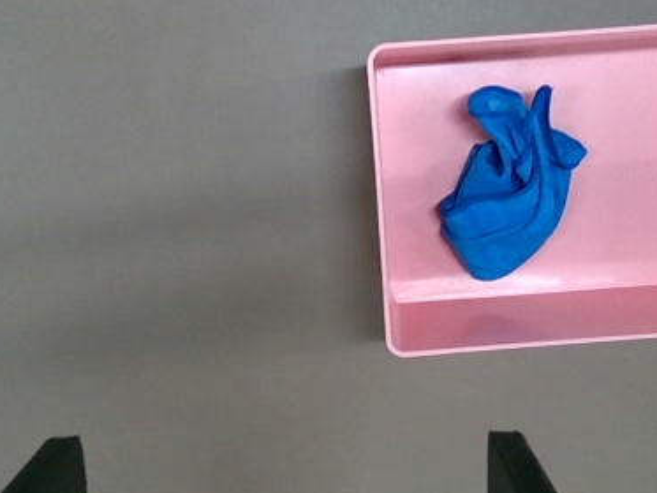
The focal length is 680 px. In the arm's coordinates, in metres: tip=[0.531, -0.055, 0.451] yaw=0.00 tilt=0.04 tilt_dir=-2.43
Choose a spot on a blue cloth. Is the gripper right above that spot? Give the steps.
Blue cloth: at (506, 205)
Spot straight below the gripper: (331, 191)
Gap right in the picture ~ 0.148 m
Gap up in the picture ~ -0.008 m
Picture right, in the arm's axes = (cos(yaw), sin(yaw)) = (cos(0.00), sin(0.00)) = (1.000, 0.000)
Picture up, in the arm's axes = (-sin(yaw), cos(yaw)) = (0.000, 1.000)
Move = gap right * picture right + gap up * picture up = 0.148 * (1.000, 0.000) + (-0.008) * (0.000, 1.000) = (0.148, -0.008) m
New position = tip + move = (0.531, -0.055) + (0.148, -0.008) = (0.679, -0.063) m
Length of the move = sqrt(0.148**2 + (-0.008)**2) = 0.148 m
Lined up (within 0.02 m)? 0.148 >= 0.02, so no
